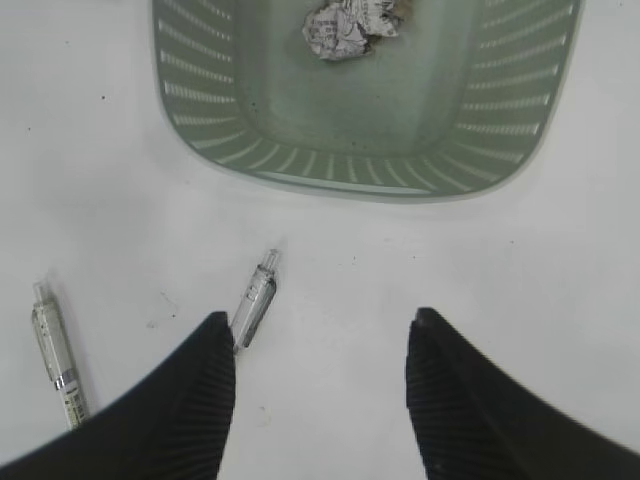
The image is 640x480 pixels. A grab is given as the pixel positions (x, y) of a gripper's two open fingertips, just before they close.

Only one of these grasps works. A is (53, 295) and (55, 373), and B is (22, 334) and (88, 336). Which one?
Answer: B

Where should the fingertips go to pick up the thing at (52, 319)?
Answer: [[32, 362], [89, 350]]

